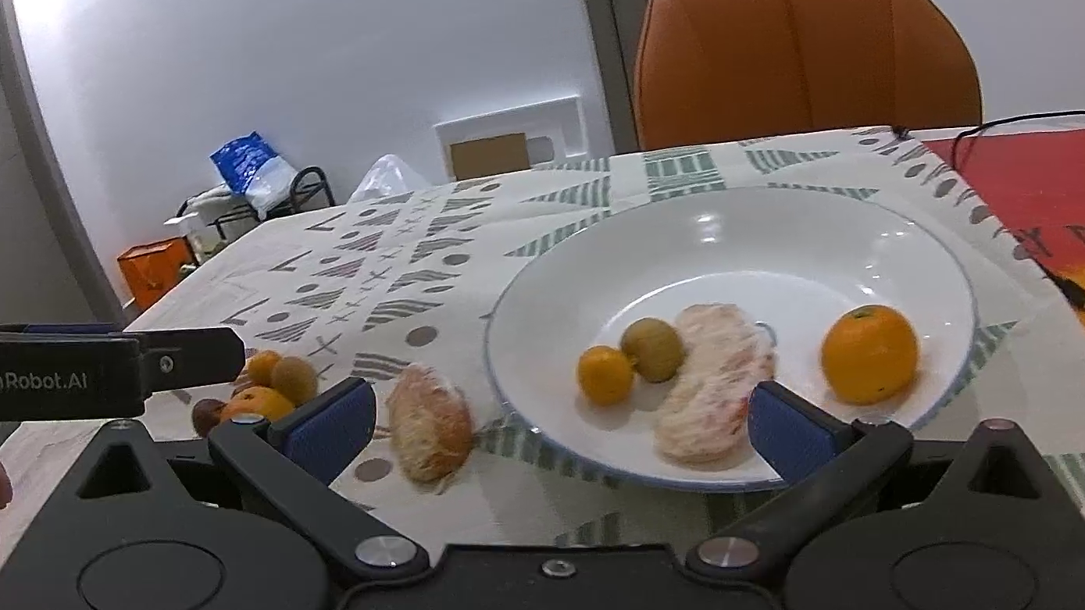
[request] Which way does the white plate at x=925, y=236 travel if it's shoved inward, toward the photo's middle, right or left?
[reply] left
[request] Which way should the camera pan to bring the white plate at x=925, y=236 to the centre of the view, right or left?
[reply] right
